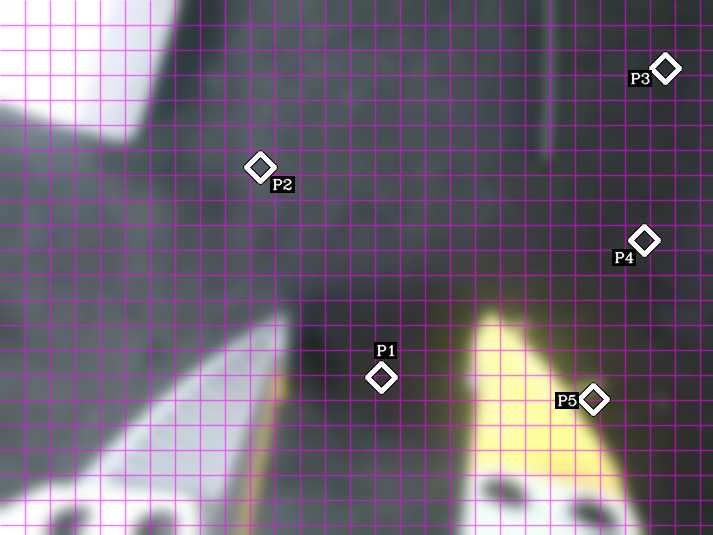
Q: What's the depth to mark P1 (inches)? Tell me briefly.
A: The camera sees mark P1 at a depth of 4.9 inches.
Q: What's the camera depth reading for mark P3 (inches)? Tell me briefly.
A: From where the picture was taken, mark P3 is about 4.4 inches away.
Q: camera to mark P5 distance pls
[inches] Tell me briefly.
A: From where the picture was taken, mark P5 is about 4.8 inches away.
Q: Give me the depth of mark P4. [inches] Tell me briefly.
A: The distance between the lens and mark P4 is 4.6 inches.
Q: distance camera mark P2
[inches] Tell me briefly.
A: Seen from the camera, mark P2 lies at a depth of 4.7 inches.
